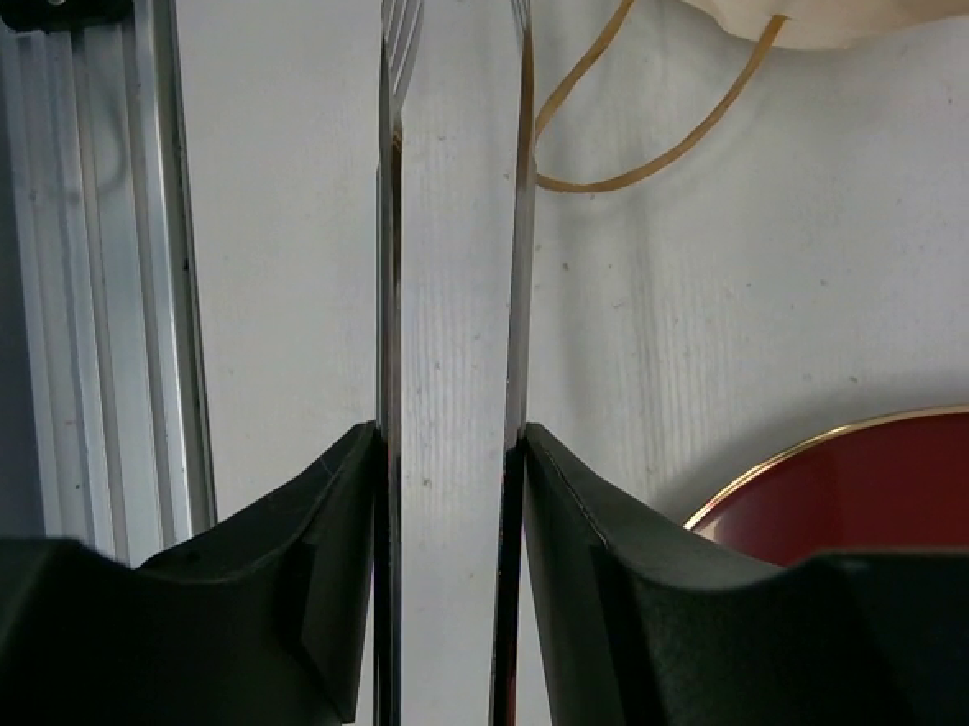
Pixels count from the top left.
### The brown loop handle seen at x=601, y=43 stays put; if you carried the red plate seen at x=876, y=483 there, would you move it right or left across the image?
Left.

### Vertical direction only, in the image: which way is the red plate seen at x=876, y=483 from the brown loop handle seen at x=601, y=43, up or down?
Down.

